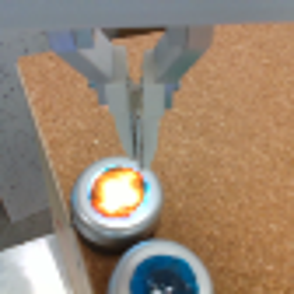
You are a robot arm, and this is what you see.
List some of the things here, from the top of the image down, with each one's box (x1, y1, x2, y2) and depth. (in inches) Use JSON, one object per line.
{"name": "silver round tin", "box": [70, 158, 161, 248], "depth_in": 10.2}
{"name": "silver round tin", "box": [108, 238, 214, 294], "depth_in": 9.3}

